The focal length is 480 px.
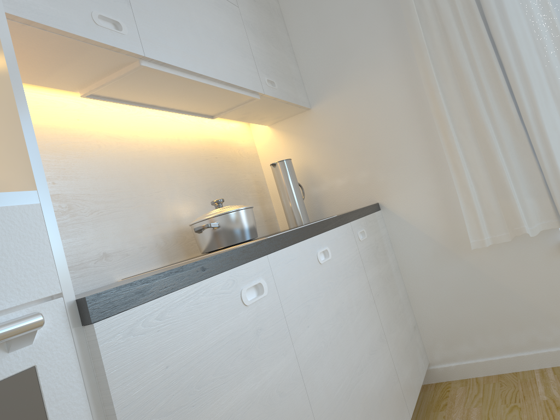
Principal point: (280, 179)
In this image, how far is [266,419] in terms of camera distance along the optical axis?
3.37ft

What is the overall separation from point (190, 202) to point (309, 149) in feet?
2.86

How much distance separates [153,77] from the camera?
1554mm

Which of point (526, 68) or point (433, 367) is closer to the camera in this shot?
point (526, 68)

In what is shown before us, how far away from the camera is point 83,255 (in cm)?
148

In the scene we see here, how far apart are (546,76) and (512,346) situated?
49.7 inches

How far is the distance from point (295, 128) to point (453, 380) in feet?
5.03

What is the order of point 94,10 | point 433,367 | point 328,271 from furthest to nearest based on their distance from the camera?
point 433,367, point 328,271, point 94,10

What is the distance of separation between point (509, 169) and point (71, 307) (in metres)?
2.03

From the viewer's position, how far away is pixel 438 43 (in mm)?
2344

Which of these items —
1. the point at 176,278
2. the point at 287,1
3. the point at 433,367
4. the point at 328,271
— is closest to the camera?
the point at 176,278

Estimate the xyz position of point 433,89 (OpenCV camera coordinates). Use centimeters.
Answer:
(74, -43, 235)

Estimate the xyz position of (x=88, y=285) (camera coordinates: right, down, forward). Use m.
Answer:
(-0.58, 0.32, 1.46)

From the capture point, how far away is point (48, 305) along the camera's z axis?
2.22 ft

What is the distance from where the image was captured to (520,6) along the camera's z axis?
7.17 feet

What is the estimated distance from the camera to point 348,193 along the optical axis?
2.61m

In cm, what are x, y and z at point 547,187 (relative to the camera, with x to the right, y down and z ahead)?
(119, 4, 215)

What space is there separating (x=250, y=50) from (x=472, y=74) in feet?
3.42

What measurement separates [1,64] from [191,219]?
4.40ft

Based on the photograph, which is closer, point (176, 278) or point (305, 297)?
point (176, 278)

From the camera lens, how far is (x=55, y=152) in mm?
1503

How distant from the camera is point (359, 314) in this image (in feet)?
5.74

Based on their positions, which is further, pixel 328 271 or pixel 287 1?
pixel 287 1
